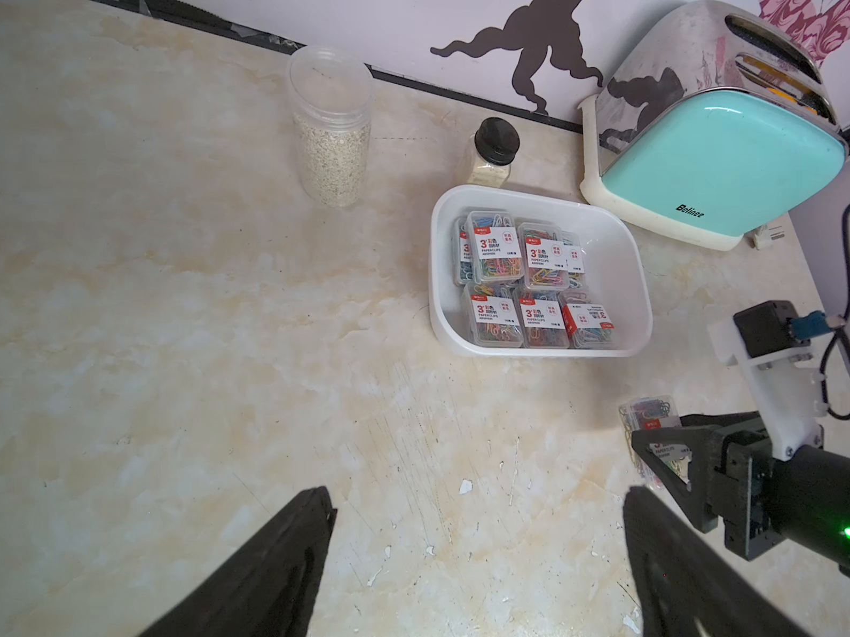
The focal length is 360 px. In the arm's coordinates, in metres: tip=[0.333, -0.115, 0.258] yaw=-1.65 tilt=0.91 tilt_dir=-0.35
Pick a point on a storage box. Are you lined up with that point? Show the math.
Storage box: at (636, 260)
Spot straight below the gripper: (377, 482)
Error right in the picture ~ 0.264 m
Error up in the picture ~ 0.215 m
Picture right, in the arm's axes = (cos(yaw), sin(yaw)) = (cos(-1.65), sin(-1.65)) = (-0.079, -0.997)
Picture up, in the arm's axes = (-sin(yaw), cos(yaw)) = (0.997, -0.079)
Move = error right * picture right + error up * picture up = 0.264 * (-0.079, -0.997) + 0.215 * (0.997, -0.079) = (0.193, -0.280) m
Goal = tip + move = (0.333, -0.115) + (0.193, -0.280) = (0.526, -0.395) m
Distance to move = sqrt(0.193**2 + (-0.280)**2) = 0.340 m
Lined up (within 0.02 m)? 0.340 >= 0.02, so no
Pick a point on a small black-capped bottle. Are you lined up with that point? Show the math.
Small black-capped bottle: at (495, 150)
Spot straight below the gripper: (377, 482)
Error right in the picture ~ 0.071 m
Error up in the picture ~ 0.264 m
Picture right, in the arm's axes = (cos(yaw), sin(yaw)) = (cos(-1.65), sin(-1.65)) = (-0.079, -0.997)
Picture up, in the arm's axes = (-sin(yaw), cos(yaw)) = (0.997, -0.079)
Move = error right * picture right + error up * picture up = 0.071 * (-0.079, -0.997) + 0.264 * (0.997, -0.079) = (0.258, -0.092) m
Goal = tip + move = (0.333, -0.115) + (0.258, -0.092) = (0.591, -0.207) m
Distance to move = sqrt(0.258**2 + (-0.092)**2) = 0.274 m
Lined up (within 0.02 m)? 0.274 >= 0.02, so no
